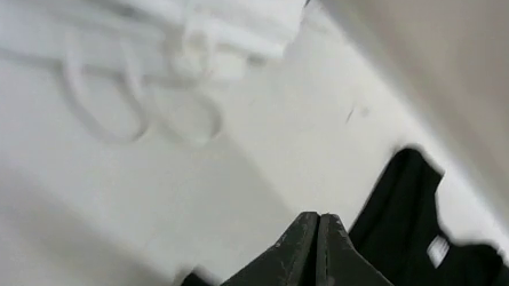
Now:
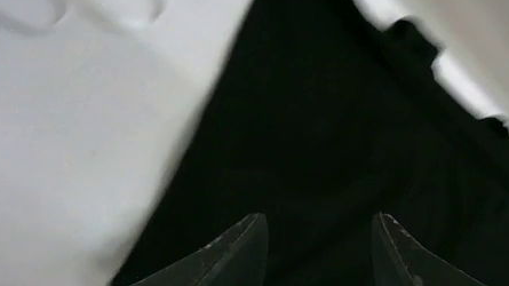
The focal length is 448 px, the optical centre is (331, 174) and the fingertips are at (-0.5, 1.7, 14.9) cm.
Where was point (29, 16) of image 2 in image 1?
[120, 132]
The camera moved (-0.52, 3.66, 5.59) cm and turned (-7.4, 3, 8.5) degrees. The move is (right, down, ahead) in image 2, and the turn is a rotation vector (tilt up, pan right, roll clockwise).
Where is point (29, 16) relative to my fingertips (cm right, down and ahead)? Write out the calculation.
Same point in image 1: (120, 132)
Lens distortion: small
With the camera's turn undone = (120, 132) rotated by (7.4, -3, -8.5) degrees = (78, 106)
Disparity in y = 106 - 16 = 90 px
Pixels from centre = 106 - 174 = -68 px
Depth = (focal length × move down - pixels from centre × move ahead) / disparity = (448 × 3.66 - (-68) × 5.59) / 90 = (1639.68 - (-380.12)) / 90 = 2019.8 / 90 = 22.4 cm
Right of the camera ≈ -15.3 cm
Down from the camera ≈ -8.0 cm
From the fingertips = (right, down, depth) - fingertips = (-15.3, -8.0, 22.4) - (-0.5, 1.7, 14.9) = (-14.8, -9.7, 7.5) cm
Between the fingers? no
